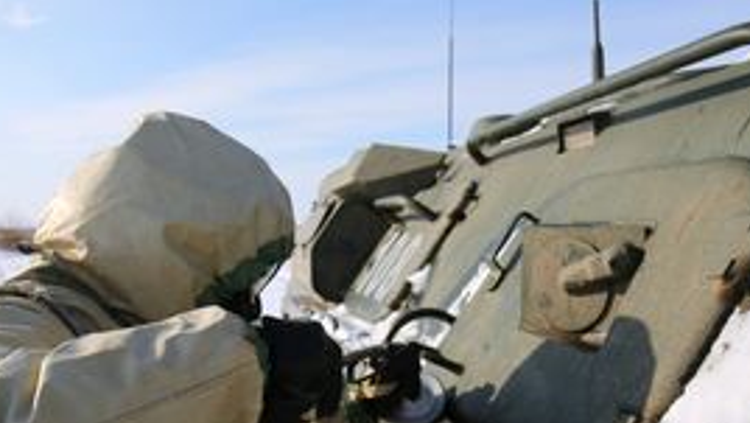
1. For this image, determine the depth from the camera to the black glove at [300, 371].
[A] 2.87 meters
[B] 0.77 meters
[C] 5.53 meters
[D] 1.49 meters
[D] 1.49 meters
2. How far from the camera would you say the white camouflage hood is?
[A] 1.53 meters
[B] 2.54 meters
[A] 1.53 meters
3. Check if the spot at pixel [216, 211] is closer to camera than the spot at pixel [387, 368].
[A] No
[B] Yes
[B] Yes
